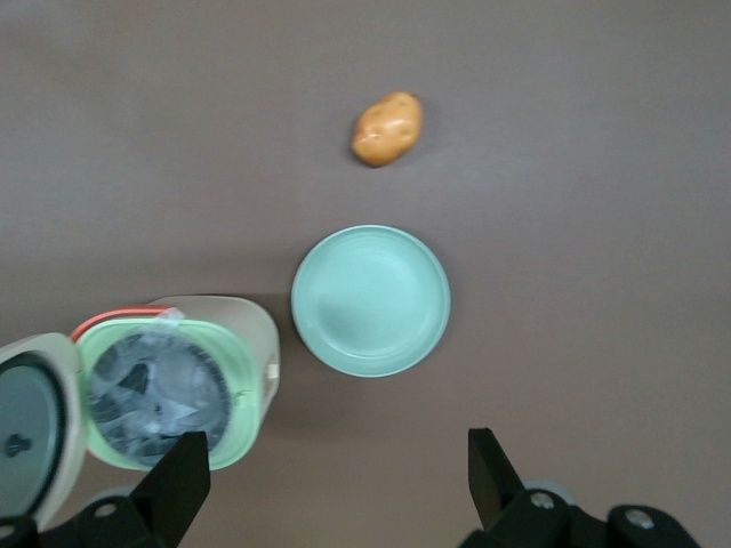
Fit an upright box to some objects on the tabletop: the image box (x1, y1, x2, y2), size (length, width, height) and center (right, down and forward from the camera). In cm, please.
- turquoise plate: [291, 225, 450, 377]; [19.9, 19.6, 1.8]; [0.7, 3.6, 58.3] cm

